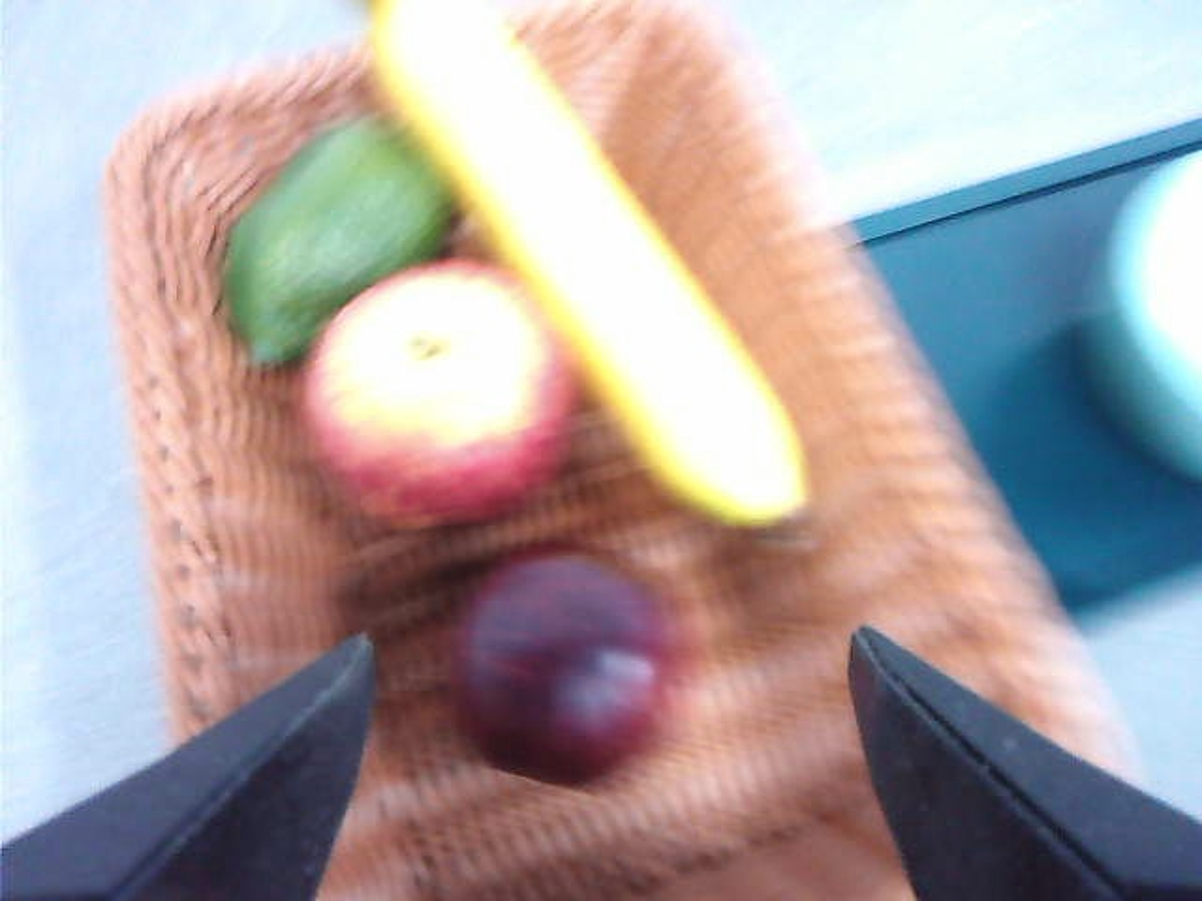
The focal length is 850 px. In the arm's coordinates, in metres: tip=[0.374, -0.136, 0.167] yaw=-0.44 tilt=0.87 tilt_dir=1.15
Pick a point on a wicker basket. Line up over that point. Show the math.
Wicker basket: at (207, 564)
Spot straight below the gripper: (626, 759)
Error right in the image ≈ -0.101 m
Error up in the image ≈ 0.043 m
Image right, in the arm's axes = (cos(yaw), sin(yaw)) = (cos(-0.44), sin(-0.44)) = (0.905, -0.426)
Image up, in the arm's axes = (-sin(yaw), cos(yaw)) = (0.426, 0.905)
Move = error right * image right + error up * image up = -0.101 * (0.905, -0.426) + 0.043 * (0.426, 0.905) = (-0.073, 0.082) m
Target = tip + move = (0.374, -0.136) + (-0.073, 0.082) = (0.301, -0.054) m
Distance to move = sqrt((-0.073)^2 + 0.082^2) = 0.110 m
Lined up to begin with (within 0.02 m)? 0.110 >= 0.02, so no
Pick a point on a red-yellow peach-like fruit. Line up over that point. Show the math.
Red-yellow peach-like fruit: at (434, 385)
Spot straight below the gripper: (626, 759)
Error right in the image ≈ -0.046 m
Error up in the image ≈ 0.081 m
Image right, in the arm's axes = (cos(yaw), sin(yaw)) = (cos(-0.44), sin(-0.44)) = (0.905, -0.426)
Image up, in the arm's axes = (-sin(yaw), cos(yaw)) = (0.426, 0.905)
Move = error right * image right + error up * image up = -0.046 * (0.905, -0.426) + 0.081 * (0.426, 0.905) = (-0.007, 0.093) m
Target = tip + move = (0.374, -0.136) + (-0.007, 0.093) = (0.367, -0.043) m
Distance to move = sqrt((-0.007)^2 + 0.093^2) = 0.093 m
Lined up to begin with (within 0.02 m)? 0.093 >= 0.02, so no
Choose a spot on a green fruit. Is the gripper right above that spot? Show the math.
Green fruit: at (329, 233)
Spot straight below the gripper: (626, 759)
Error right in the image ≈ -0.083 m
Error up in the image ≈ 0.139 m
Image right, in the arm's axes = (cos(yaw), sin(yaw)) = (cos(-0.44), sin(-0.44)) = (0.905, -0.426)
Image up, in the arm's axes = (-sin(yaw), cos(yaw)) = (0.426, 0.905)
Move = error right * image right + error up * image up = -0.083 * (0.905, -0.426) + 0.139 * (0.426, 0.905) = (-0.016, 0.161) m
Target = tip + move = (0.374, -0.136) + (-0.016, 0.161) = (0.358, 0.025) m
Distance to move = sqrt((-0.016)^2 + 0.161^2) = 0.162 m
Lined up (within 0.02 m)? 0.162 >= 0.02, so no
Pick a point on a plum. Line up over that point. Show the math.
Plum: at (564, 667)
Spot straight below the gripper: (626, 759)
Error right in the image ≈ -0.013 m
Error up in the image ≈ 0.016 m
Image right, in the arm's axes = (cos(yaw), sin(yaw)) = (cos(-0.44), sin(-0.44)) = (0.905, -0.426)
Image up, in the arm's axes = (-sin(yaw), cos(yaw)) = (0.426, 0.905)
Move = error right * image right + error up * image up = -0.013 * (0.905, -0.426) + 0.016 * (0.426, 0.905) = (-0.005, 0.020) m
Target = tip + move = (0.374, -0.136) + (-0.005, 0.020) = (0.369, -0.116) m
Distance to move = sqrt((-0.005)^2 + 0.020^2) = 0.021 m
Lined up to begin with (within 0.02 m)? 0.021 >= 0.02, so no
